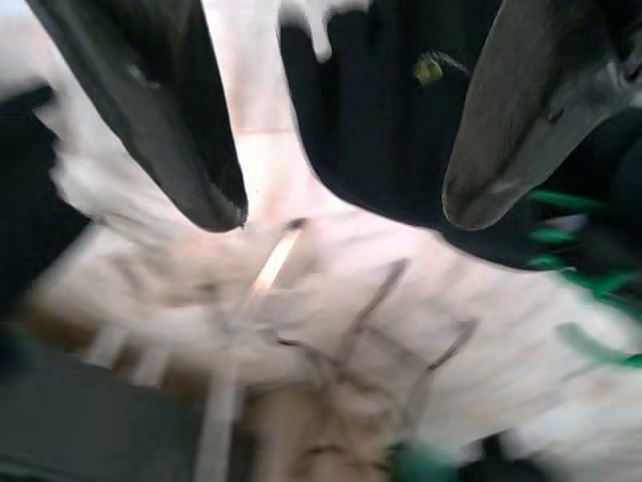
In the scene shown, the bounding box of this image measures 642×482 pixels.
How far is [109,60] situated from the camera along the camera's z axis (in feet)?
0.238

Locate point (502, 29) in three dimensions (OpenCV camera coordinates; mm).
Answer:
(32, -38, 69)

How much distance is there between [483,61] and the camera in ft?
0.236

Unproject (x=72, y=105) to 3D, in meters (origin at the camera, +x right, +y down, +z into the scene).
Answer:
(-0.565, -0.330, 0.907)

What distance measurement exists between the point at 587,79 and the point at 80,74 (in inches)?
3.66

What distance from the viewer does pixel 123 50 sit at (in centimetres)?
7.1

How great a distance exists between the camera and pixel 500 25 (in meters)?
0.069

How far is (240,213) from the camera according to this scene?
96mm

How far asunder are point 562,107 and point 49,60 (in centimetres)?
108.7

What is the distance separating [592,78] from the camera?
6.4 cm

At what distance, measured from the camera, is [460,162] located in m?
0.084

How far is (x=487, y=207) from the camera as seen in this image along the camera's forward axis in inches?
3.56

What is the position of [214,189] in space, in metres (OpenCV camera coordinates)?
(-0.021, -0.012, 0.077)

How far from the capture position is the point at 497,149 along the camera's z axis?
0.239 feet
